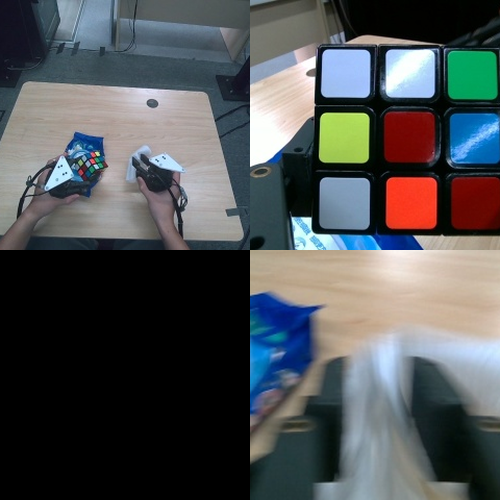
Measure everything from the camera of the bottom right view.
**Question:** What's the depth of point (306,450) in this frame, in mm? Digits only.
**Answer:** 63

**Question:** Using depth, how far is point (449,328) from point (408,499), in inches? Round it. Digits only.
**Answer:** 6

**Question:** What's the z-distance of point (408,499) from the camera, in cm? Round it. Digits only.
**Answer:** 17

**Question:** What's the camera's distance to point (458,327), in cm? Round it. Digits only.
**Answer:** 27

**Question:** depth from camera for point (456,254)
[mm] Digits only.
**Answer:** 371

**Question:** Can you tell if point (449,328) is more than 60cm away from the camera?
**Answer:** nope

